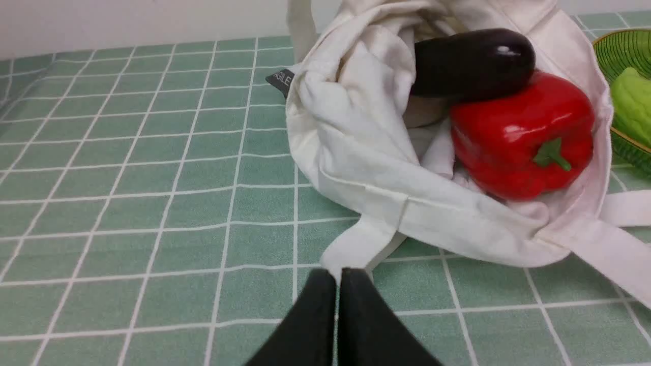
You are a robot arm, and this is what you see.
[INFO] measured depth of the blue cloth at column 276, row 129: Not in this picture
[INFO] distance the strap handle at column 356, row 243 to the point at column 176, row 254: 4.6 inches
